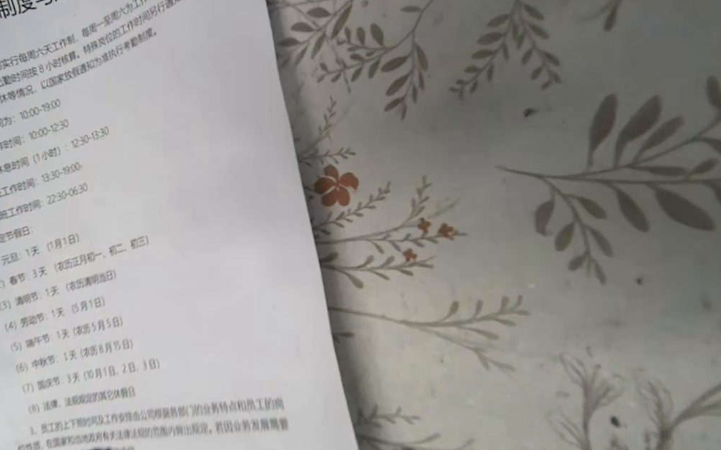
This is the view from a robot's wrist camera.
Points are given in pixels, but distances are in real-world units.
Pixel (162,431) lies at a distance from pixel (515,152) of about 16 cm.
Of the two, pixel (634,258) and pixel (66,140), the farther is pixel (66,140).
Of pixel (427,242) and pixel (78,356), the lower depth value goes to pixel (427,242).
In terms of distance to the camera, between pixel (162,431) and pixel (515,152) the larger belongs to pixel (162,431).
